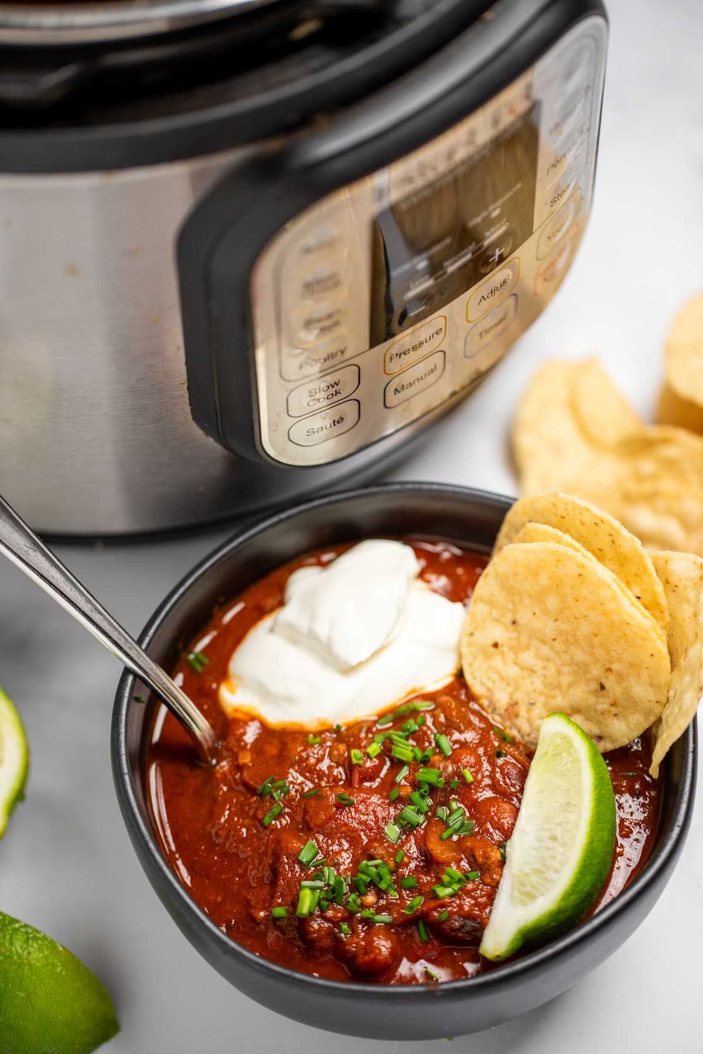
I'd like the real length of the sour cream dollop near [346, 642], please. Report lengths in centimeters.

My estimate is 7.6 cm.

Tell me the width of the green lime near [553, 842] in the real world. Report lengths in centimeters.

2.7 cm, roughly.

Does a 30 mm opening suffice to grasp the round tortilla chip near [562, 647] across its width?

No

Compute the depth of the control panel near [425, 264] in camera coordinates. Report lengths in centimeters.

48.5 cm.

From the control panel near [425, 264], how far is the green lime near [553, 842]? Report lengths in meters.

About 0.162 m, straight-line.

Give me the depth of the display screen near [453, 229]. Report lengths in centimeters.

It's about 48.3 cm away.

